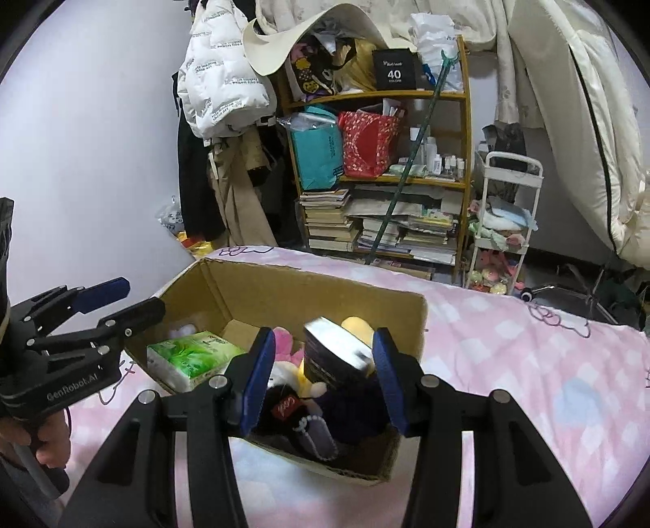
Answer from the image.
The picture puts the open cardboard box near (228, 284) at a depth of 283 millimetres.
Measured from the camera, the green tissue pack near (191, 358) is 160 millimetres away.
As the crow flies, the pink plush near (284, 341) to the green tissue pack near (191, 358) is 107 millimetres.
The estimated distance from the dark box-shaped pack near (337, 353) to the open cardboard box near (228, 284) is 187 millimetres.
